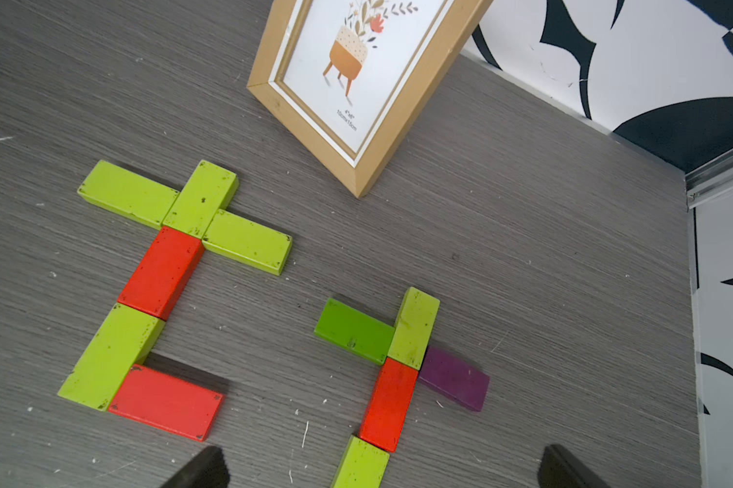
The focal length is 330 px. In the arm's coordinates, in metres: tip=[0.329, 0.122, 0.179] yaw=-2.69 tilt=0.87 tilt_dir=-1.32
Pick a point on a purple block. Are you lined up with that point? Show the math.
Purple block: at (454, 379)
Spot straight below the gripper: (341, 432)
Gap right in the picture ≈ 0.088 m
Gap up in the picture ≈ 0.037 m
Picture right, in the arm's axes = (cos(yaw), sin(yaw)) = (cos(-2.69), sin(-2.69)) = (-0.900, -0.436)
Picture up, in the arm's axes = (-sin(yaw), cos(yaw)) = (0.436, -0.900)
Move = gap right × picture right + gap up × picture up = 0.088 × (-0.900, -0.436) + 0.037 × (0.436, -0.900) = (-0.063, -0.072) m
Target = tip + move = (0.329, 0.122) + (-0.063, -0.072) = (0.266, 0.050) m
Length of the move = √((-0.063)² + (-0.072)²) = 0.096 m
Lined up (within 0.02 m)? 0.096 ≥ 0.02, so no
